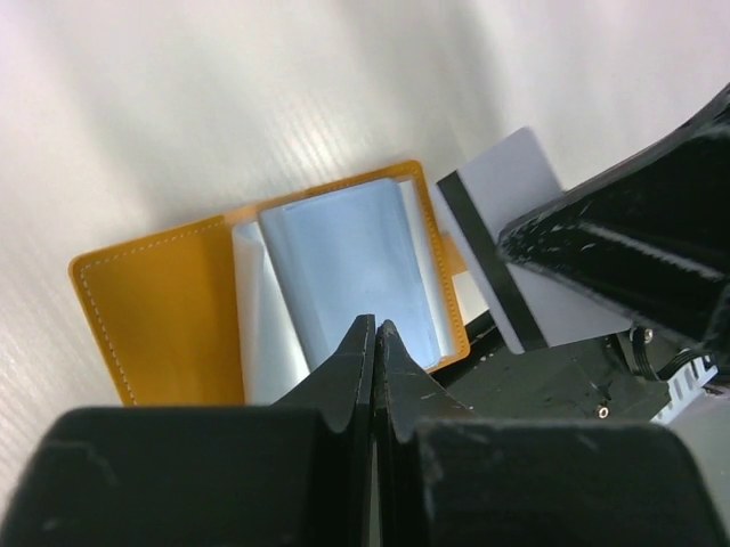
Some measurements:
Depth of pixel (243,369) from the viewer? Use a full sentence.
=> The depth of pixel (243,369) is 7.6 inches.
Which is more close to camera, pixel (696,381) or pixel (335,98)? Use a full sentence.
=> Of pixel (696,381) and pixel (335,98), the lower depth value goes to pixel (335,98).
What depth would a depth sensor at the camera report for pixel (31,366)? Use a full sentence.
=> Pixel (31,366) appears at a camera distance of 6.6 inches.
